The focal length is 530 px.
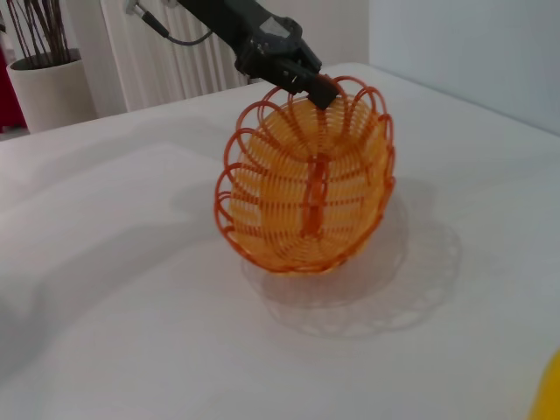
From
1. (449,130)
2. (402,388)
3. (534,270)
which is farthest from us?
(449,130)

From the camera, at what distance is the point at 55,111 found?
1.755m

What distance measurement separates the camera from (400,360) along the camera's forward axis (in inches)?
11.54

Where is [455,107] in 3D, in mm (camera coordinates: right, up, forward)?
(195, 120, 614)

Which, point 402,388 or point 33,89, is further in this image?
point 33,89

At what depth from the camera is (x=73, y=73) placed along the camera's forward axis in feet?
5.721

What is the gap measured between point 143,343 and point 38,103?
162.8 centimetres

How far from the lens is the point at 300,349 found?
0.308 m

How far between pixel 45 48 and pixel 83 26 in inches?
17.25

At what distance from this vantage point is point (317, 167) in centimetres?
41.1

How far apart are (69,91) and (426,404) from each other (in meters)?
1.746

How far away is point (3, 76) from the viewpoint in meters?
2.298

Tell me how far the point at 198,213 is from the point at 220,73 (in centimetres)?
144.8

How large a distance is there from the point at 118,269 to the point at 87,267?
0.026m

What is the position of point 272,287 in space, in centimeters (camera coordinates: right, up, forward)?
(-0.9, -5.2, 36.0)

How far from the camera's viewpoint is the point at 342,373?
0.949 ft

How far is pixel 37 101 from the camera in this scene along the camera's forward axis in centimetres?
172.3

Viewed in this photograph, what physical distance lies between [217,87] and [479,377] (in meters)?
1.671

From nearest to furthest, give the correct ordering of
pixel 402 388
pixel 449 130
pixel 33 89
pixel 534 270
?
pixel 402 388, pixel 534 270, pixel 449 130, pixel 33 89

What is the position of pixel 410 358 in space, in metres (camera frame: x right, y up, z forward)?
(0.069, -0.081, 0.293)

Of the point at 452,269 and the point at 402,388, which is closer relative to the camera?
the point at 402,388

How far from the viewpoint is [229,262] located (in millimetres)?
391

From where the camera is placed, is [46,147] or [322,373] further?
[46,147]
